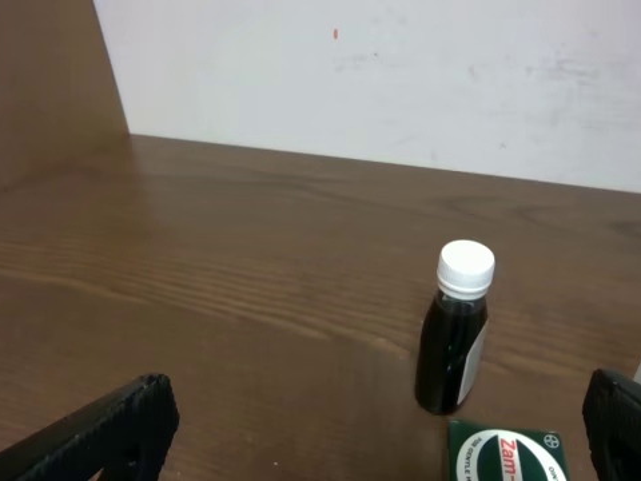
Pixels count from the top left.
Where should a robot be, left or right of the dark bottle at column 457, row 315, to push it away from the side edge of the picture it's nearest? right
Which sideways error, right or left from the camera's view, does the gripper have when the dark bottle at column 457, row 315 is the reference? left
